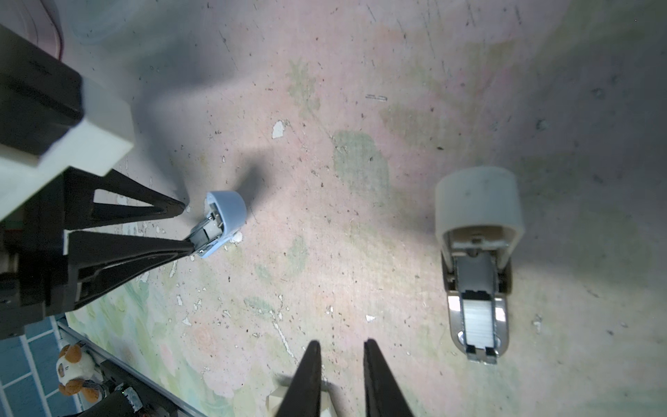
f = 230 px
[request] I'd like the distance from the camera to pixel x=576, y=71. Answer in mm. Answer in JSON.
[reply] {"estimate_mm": 97}
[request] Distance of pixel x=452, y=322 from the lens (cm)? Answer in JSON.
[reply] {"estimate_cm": 13.0}
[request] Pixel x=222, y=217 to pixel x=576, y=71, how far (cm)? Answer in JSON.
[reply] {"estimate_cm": 20.3}
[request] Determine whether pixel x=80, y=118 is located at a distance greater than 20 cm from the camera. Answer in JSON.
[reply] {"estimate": false}
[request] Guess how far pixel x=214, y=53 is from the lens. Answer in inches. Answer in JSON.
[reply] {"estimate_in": 6.9}
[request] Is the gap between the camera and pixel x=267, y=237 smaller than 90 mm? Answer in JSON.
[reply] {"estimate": false}
